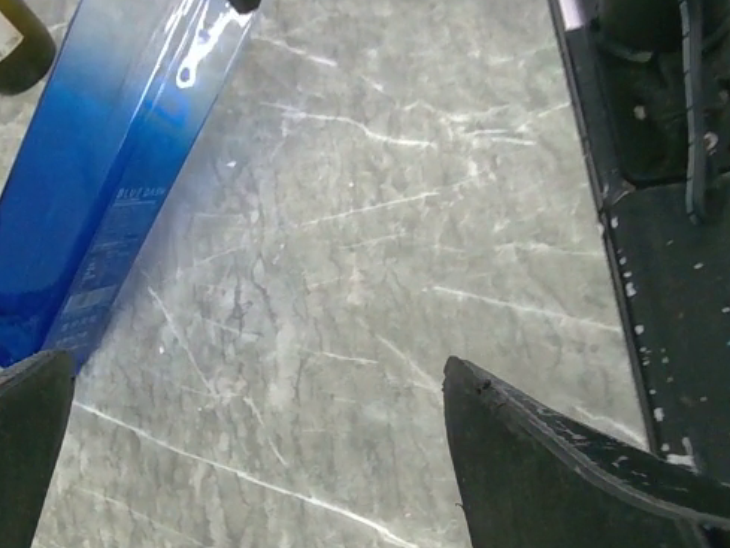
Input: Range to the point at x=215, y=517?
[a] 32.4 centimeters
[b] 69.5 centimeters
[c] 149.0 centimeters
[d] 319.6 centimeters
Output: [a]
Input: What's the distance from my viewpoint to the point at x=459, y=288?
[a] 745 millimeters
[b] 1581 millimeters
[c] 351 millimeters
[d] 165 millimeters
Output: [c]
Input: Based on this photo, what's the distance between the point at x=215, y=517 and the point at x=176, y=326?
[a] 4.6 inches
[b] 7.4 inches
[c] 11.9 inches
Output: [a]
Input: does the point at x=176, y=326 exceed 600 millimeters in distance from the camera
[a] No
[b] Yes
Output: [a]
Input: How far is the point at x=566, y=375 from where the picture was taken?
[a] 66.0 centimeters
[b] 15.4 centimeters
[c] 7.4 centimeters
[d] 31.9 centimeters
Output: [d]
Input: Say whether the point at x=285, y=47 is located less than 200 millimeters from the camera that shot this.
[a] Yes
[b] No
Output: [b]
